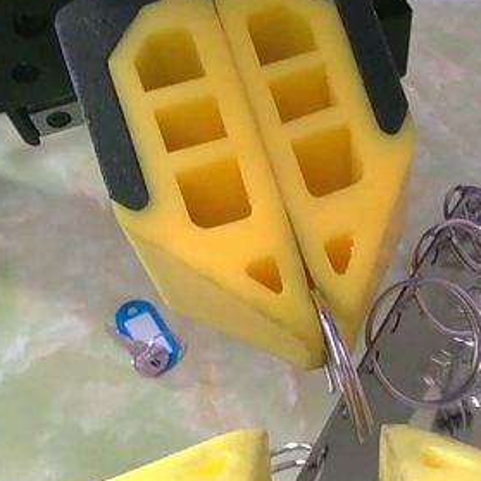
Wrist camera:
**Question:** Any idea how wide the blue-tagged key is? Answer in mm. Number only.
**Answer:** 22

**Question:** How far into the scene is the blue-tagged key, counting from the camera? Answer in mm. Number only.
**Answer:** 360

